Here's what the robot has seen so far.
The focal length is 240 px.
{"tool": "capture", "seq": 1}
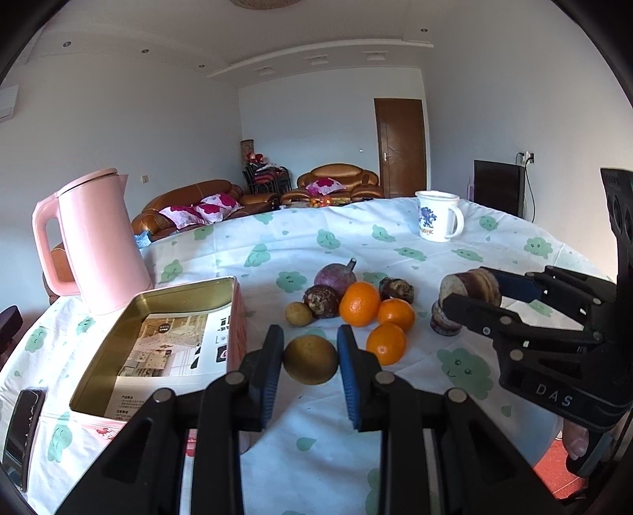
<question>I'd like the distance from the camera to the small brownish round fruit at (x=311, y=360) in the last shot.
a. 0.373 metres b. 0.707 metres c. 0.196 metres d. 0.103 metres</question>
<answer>d. 0.103 metres</answer>
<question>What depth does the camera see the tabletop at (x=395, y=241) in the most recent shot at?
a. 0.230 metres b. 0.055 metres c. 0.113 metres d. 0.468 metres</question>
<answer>d. 0.468 metres</answer>
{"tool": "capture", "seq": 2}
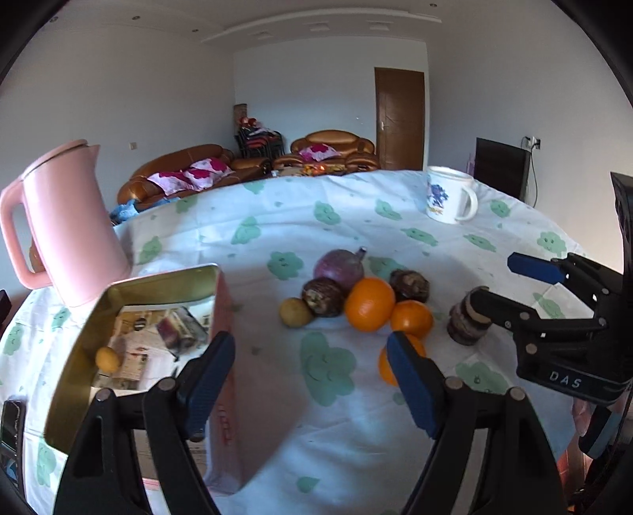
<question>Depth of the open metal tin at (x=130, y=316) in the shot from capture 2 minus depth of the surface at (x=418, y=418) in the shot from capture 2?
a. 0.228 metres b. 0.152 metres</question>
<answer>b. 0.152 metres</answer>
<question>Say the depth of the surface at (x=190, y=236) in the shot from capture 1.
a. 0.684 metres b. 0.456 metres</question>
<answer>b. 0.456 metres</answer>
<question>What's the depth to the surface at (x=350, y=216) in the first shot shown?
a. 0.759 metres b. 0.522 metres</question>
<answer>b. 0.522 metres</answer>
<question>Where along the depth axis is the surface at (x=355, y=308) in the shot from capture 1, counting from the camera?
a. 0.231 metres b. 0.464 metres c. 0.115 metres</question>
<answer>a. 0.231 metres</answer>
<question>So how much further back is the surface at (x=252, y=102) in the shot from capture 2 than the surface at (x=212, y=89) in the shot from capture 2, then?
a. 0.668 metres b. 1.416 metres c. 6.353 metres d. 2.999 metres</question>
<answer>a. 0.668 metres</answer>
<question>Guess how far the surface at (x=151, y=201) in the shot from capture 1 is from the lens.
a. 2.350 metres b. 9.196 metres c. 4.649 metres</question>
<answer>a. 2.350 metres</answer>
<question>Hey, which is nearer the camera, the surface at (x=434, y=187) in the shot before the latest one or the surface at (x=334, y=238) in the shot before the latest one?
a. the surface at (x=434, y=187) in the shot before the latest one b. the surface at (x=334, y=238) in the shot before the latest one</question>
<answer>b. the surface at (x=334, y=238) in the shot before the latest one</answer>
